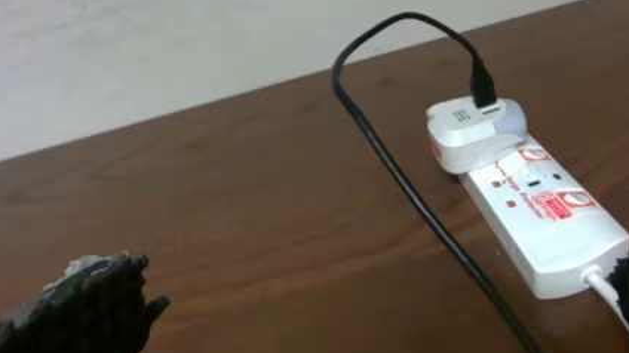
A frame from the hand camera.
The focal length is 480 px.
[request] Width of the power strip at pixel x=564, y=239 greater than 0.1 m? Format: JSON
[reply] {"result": false}
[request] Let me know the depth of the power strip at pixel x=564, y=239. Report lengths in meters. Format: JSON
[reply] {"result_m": 0.276}
